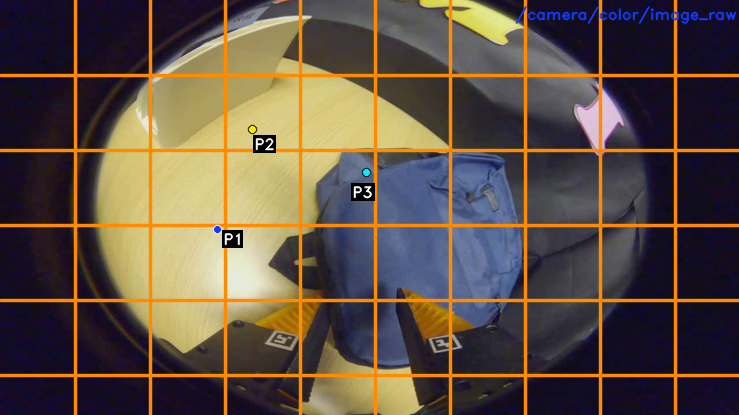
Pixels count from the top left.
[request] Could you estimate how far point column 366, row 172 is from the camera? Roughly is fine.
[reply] The distance from the camera to point column 366, row 172 comes out to 8in.
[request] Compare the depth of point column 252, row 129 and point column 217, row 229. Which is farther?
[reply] Checking point column 252, row 129 against point column 217, row 229, the farther from the camera turns out to be point column 252, row 129.
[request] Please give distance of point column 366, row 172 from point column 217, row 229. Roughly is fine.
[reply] Between point column 366, row 172 and point column 217, row 229, the distance is 7in.
